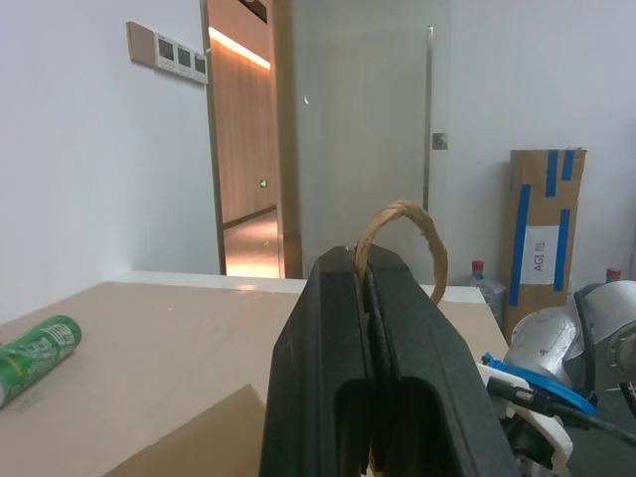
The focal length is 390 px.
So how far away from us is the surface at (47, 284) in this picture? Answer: Somewhere near 29.0in.
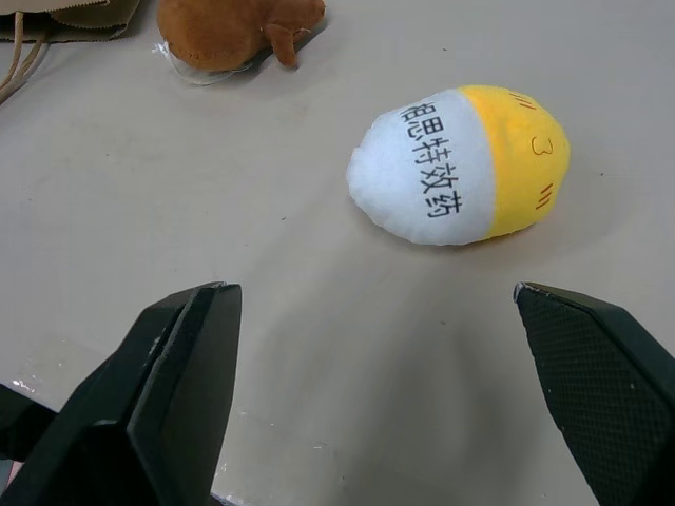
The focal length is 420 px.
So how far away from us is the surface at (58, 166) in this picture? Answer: Somewhere near 9.1in.
